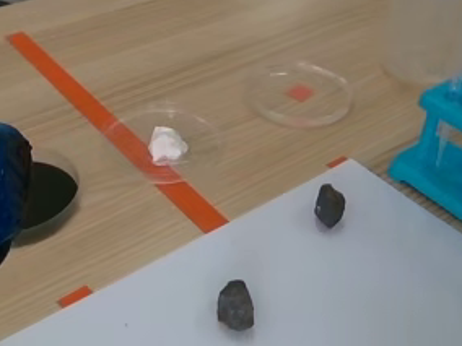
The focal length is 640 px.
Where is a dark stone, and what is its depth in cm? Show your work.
Pixel: (235, 302)
Edge pixels: (235, 281), (235, 330)
Size in pixels = 330 - 281 = 49 px
Real size: about 2.6 cm
Distance = focal length * real size / size in pixels = 640 * 2.6 / 49 = 34.0 cm
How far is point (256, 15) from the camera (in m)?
0.66
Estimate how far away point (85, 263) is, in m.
0.38
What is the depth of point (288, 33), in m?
0.63
